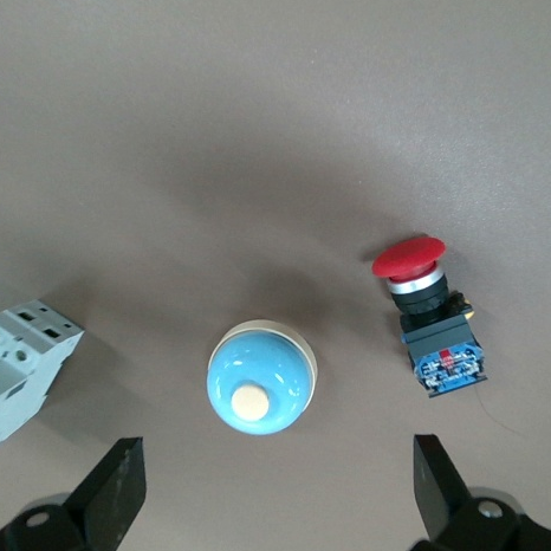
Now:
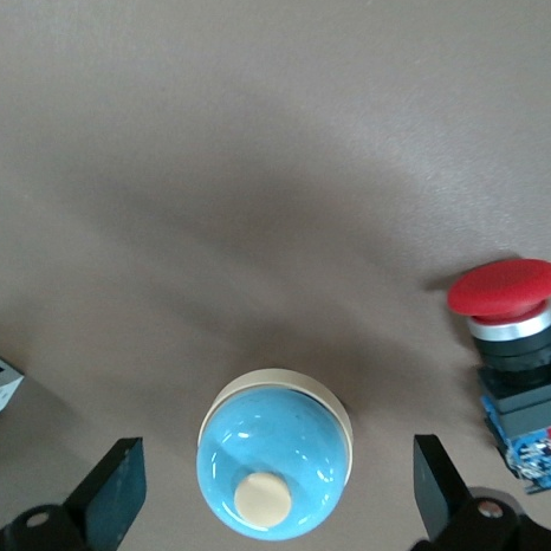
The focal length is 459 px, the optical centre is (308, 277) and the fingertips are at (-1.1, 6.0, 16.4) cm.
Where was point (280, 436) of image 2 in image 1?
[263, 363]
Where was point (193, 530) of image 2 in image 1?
[207, 437]
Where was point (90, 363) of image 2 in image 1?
[130, 319]
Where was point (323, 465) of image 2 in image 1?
[292, 384]
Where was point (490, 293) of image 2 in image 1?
[399, 262]
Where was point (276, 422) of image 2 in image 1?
[260, 354]
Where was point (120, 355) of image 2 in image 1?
[151, 312]
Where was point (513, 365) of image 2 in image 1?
[413, 310]
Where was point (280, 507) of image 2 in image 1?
[261, 407]
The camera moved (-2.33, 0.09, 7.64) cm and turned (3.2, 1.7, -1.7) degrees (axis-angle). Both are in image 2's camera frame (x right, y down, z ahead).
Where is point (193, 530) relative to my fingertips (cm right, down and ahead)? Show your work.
In image 1: (207, 437)
Lens distortion: small
Corrected for the turn = (207, 437) rotated by (-3.2, -1.7, 1.7) degrees = (185, 464)
Shift in y = 464 - 530 = -66 px
Pixels from centre = 464 - 277 = 187 px
Depth = (focal length × move down - pixels from centre × move ahead) / shift = (459 × 0.09 - 187 × 7.64) / (-66) = (41.31 - 1428.68) / (-66) = -1387.37 / (-66) = 21.0 cm
Right of the camera ≈ -5.4 cm
Down from the camera ≈ 11.7 cm
From the fingertips = (right, down, depth) - fingertips = (-5.4, 11.7, 21.0) - (-1.1, 6.0, 16.4) = (-4.3, 5.7, 4.6) cm
Is that point where the fingertips would close? no
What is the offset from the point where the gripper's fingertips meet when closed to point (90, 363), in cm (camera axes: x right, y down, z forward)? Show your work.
In image 1: (130, 319)
Lens distortion: small
Corrected for the turn = (130, 319) rotated by (-3.2, -1.7, 1.7) degrees = (111, 340)
Shift in y = 340 - 363 = -23 px
Pixels from centre = 340 - 277 = 63 px
Depth = (focal length × move down - pixels from centre × move ahead) / shift = (459 × 0.09 - 63 × 7.64) / (-23) = (41.31 - 481.32) / (-23) = -440.01 / (-23) = 19.1 cm
Right of the camera = (x - centre x) × depth / focal length = (90 - 308) × 19.1 / 459 = -9.1 cm
Down from the camera = (y - centre y) × depth / focal length = (363 - 277) × 19.1 / 459 = 3.6 cm
From the fingertips = (right, down, depth) - fingertips = (-9.1, 3.6, 19.1) - (-1.1, 6.0, 16.4) = (-8.0, -2.4, 2.7) cm
Is that point where the fingertips would close? no
